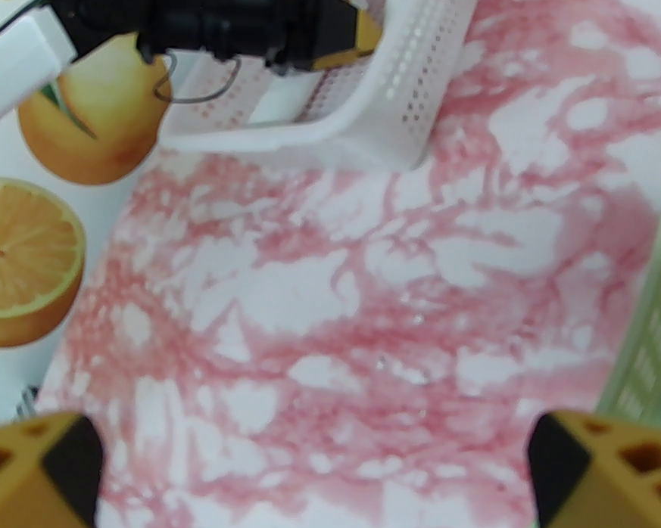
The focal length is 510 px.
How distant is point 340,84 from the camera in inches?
18.12

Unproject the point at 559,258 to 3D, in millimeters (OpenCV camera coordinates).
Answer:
(128, -1, 263)

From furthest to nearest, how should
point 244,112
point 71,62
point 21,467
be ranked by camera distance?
1. point 244,112
2. point 71,62
3. point 21,467

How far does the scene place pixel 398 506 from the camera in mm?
261

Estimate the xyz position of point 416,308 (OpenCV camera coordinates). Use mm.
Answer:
(54, 28, 314)

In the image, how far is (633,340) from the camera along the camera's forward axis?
0.146 meters

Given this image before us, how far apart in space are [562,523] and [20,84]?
15.40 inches

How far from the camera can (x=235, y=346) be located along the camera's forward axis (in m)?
0.409

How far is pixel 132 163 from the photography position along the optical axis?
775 mm

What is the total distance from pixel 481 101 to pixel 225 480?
1.121 ft

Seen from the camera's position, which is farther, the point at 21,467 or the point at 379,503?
the point at 379,503

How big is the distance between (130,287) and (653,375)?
553 mm

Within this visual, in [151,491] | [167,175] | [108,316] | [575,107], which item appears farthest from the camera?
[167,175]

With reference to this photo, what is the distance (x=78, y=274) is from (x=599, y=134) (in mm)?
751

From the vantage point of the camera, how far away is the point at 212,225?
513mm

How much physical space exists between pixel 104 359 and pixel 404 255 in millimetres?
403

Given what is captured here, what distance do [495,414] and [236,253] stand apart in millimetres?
290

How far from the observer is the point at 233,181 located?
52.2 centimetres

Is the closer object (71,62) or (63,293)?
(71,62)

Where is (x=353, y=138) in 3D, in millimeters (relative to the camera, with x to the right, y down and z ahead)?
(15, -76, 303)

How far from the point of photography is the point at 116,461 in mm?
449

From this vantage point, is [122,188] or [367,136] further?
[122,188]

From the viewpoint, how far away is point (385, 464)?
279mm
